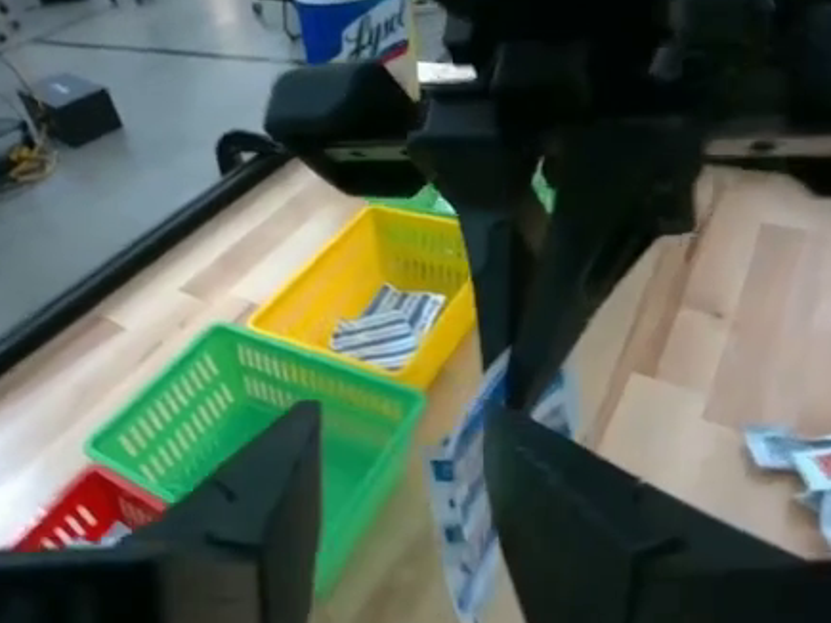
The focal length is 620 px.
To be level with the yellow bin at 356,287, the gripper must still advance 34.7 cm.
Seen from the wrist camera, the yellow bin at 356,287 is offset from the fingertips by 0.8 cm to the left.
